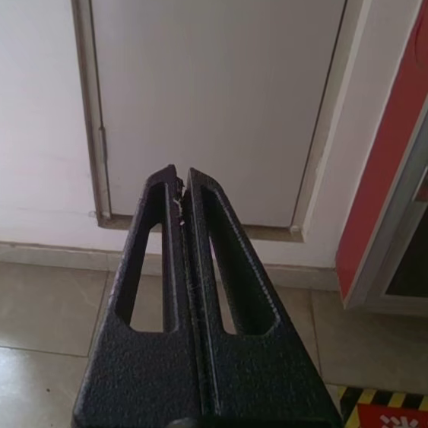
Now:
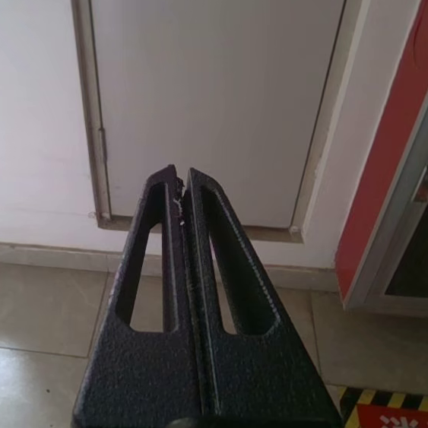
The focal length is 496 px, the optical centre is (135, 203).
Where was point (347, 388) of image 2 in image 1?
[348, 388]
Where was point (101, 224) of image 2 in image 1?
[101, 223]
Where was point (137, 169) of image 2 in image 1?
[136, 169]
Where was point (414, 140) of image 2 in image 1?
[415, 139]
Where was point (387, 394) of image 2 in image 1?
[387, 394]
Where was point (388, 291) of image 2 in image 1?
[389, 291]
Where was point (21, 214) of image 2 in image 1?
[21, 213]
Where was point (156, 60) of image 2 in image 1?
[157, 59]
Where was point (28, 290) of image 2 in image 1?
[28, 289]
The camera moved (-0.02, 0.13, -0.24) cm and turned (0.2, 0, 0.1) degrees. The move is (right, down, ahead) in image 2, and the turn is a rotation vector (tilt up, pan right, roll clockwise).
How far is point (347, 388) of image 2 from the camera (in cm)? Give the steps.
Match in image 1: (348, 388)
Lens distortion: small
With the camera's turn undone = (348, 388) rotated by (-0.2, 0, -0.1) degrees = (349, 390)
Parallax in x = 349 - 347 = 2 px, too small to triangulate
Depth by eye ≈ 122.1 cm
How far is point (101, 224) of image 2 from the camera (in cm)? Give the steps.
Match in image 1: (101, 223)
Lens distortion: small
With the camera's turn undone = (101, 223) rotated by (-0.2, 0, -0.1) degrees = (101, 225)
Parallax in y = 225 - 224 = 1 px, too small to triangulate
Depth by eye ≈ 141.3 cm
